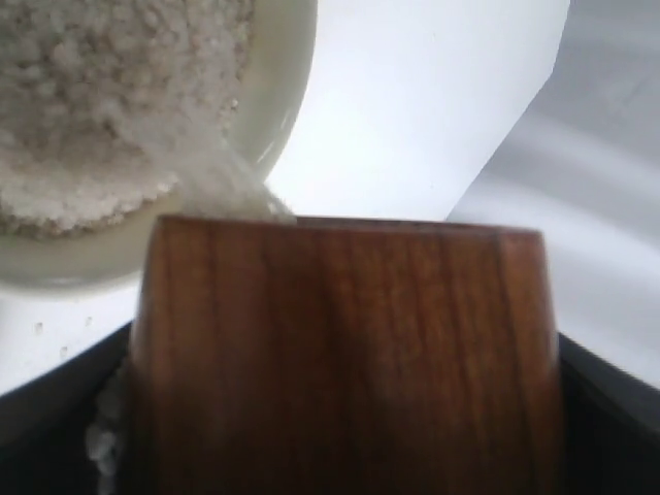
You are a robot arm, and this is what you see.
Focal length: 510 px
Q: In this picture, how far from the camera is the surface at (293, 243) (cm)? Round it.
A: 8
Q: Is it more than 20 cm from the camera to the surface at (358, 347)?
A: no
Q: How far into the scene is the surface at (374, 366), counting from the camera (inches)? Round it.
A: 3
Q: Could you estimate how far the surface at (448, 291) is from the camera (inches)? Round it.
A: 3
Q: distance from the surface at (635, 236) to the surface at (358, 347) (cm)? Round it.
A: 62
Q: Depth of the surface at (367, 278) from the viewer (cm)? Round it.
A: 8
